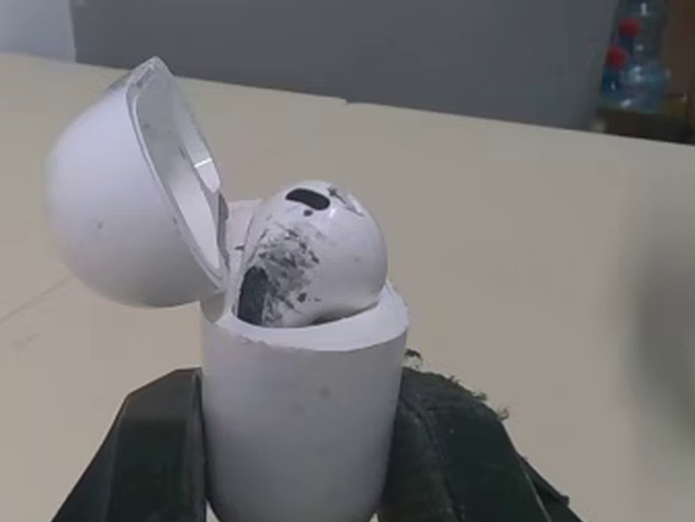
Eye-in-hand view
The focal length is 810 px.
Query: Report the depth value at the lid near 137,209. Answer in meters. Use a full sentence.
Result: The lid near 137,209 lies at roughly 0.069 m from the camera.
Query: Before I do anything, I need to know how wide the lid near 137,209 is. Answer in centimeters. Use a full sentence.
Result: The true width of the lid near 137,209 is 1.7 cm.
